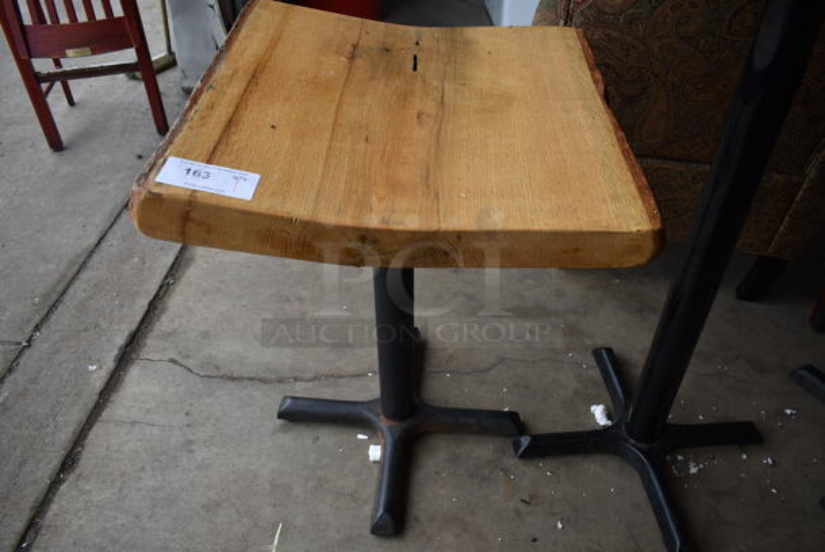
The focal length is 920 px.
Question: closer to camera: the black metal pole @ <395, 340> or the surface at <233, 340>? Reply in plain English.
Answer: The black metal pole @ <395, 340>, it seems.

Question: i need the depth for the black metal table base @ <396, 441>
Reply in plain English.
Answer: Depth: 1.83 m.

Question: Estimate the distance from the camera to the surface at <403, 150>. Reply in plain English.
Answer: About 1.25 m from the camera.

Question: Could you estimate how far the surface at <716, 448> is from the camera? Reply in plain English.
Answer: The depth is 1.88 m.

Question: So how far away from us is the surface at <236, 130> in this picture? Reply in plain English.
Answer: I'd say 1.25 m.

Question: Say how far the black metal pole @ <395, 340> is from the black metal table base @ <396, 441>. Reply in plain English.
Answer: About 0.25 m apart.

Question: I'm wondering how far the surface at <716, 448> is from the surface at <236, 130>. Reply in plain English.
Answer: About 1.19 m.

